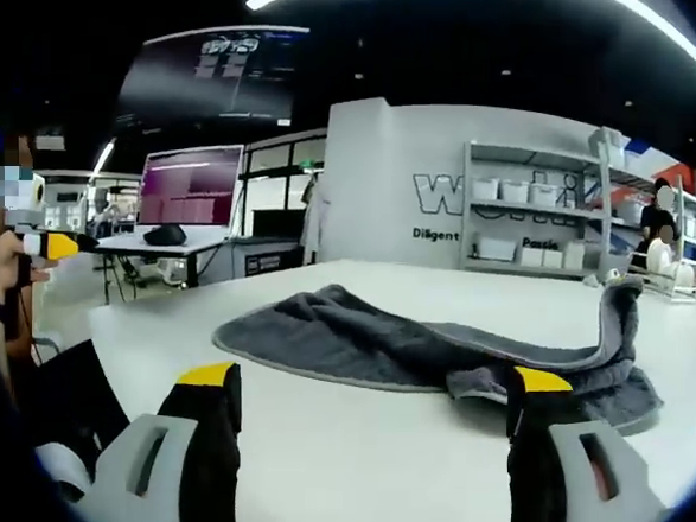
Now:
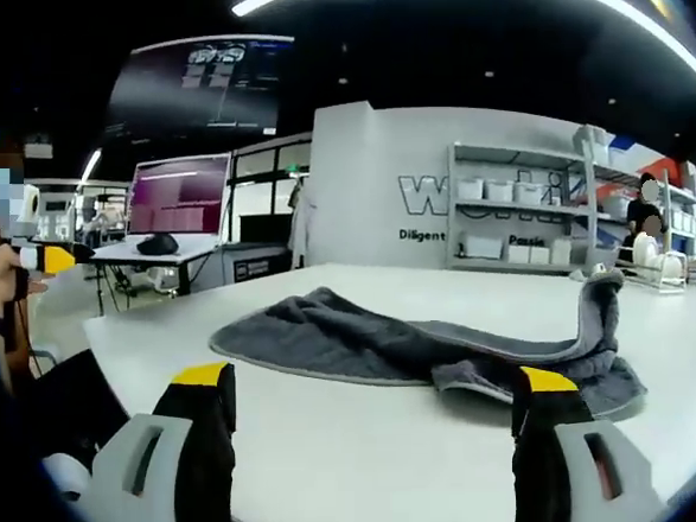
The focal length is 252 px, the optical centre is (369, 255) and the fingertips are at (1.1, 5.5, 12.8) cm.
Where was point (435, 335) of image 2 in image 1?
[452, 338]
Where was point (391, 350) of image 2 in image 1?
[406, 353]
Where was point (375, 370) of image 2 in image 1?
[386, 374]
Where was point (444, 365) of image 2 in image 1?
[459, 372]
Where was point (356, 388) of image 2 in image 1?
[365, 392]
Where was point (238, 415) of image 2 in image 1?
[243, 416]
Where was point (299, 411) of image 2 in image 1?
[304, 415]
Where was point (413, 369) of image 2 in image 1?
[427, 374]
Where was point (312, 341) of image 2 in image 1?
[321, 340]
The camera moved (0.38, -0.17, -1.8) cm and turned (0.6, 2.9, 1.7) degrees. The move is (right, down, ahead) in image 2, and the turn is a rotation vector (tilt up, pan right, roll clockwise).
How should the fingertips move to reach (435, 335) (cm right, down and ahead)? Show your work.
Same point in image 1: (452, 338)
Lens distortion: small
Without the rotation = (452, 338) rotated by (-0.6, -2.9, -1.7) degrees = (441, 337)
Disparity in x = 441 − 435 = 6 px, too small to triangulate
Depth ≈ 26.2 cm
Right of the camera ≈ 7.4 cm
Down from the camera ≈ 8.8 cm
Offset = (right, down, depth) − fingertips = (7.4, 8.8, 26.2) − (1.1, 5.5, 12.8) = (6.3, 3.3, 13.4) cm
Between the fingers? no
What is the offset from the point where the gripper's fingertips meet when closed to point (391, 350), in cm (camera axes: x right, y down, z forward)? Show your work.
Same point in image 1: (406, 353)
Lens distortion: small
Without the rotation = (406, 353) rotated by (-0.6, -2.9, -1.7) degrees = (396, 354)
Disparity in x = 396 − 391 = 5 px, too small to triangulate
Depth ≈ 28.3 cm
Right of the camera ≈ 2.7 cm
Down from the camera ≈ 11.2 cm
Offset = (right, down, depth) − fingertips = (2.7, 11.2, 28.3) − (1.1, 5.5, 12.8) = (1.6, 5.7, 15.5) cm
Between the fingers? no
